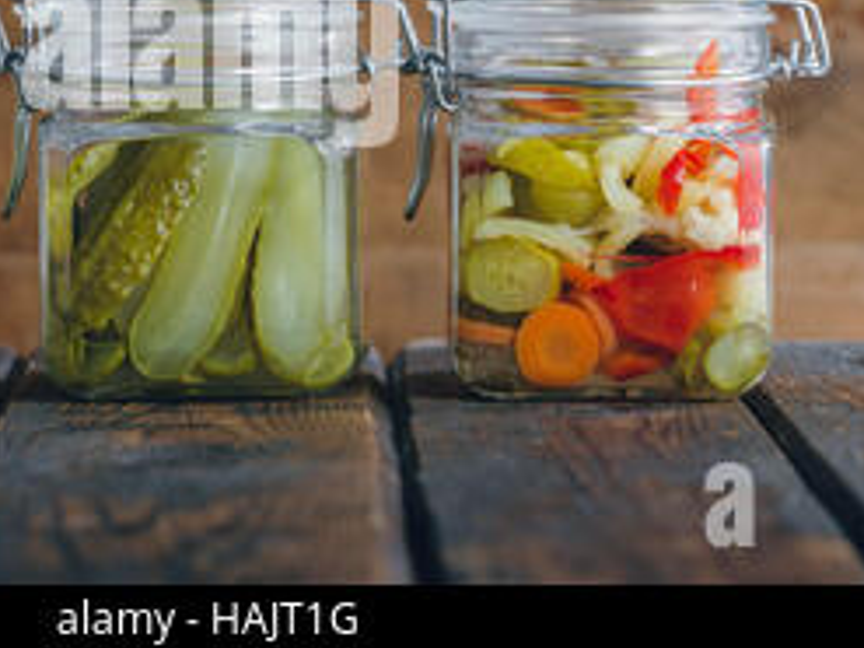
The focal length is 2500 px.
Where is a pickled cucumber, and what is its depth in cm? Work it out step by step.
Pixel: (302, 271)
Edge pixels: (299, 141), (306, 387)
Span in the image = √((306 - 299)² + (387 - 141)²) = 246 px
Real span ≈ 6.9 cm
Distance from the camera = focal length · real span / span in the image = 2500 · 6.9 / 246 = 70.1 cm
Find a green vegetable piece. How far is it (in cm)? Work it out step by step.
Pixel: (204, 260)
Edge pixels: (155, 376), (253, 138)
Span in the image = √((253 - 155)² + (376 - 138)²) = 257 px
Real span ≈ 7.2 cm
Distance from the camera = focal length · real span / span in the image = 2500 · 7.2 / 257 = 70.0 cm
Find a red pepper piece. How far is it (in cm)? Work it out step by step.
Pixel: (669, 295)
Edge pixels: (613, 320), (757, 250)
Span in the image = √((757 - 613)² + (320 - 250)²) = 160 px
Real span ≈ 4.5 cm
Distance from the camera = focal length · real span / span in the image = 2500 · 4.5 / 160 = 70.3 cm
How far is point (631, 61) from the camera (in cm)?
71.8
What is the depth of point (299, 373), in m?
0.710
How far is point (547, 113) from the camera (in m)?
0.717
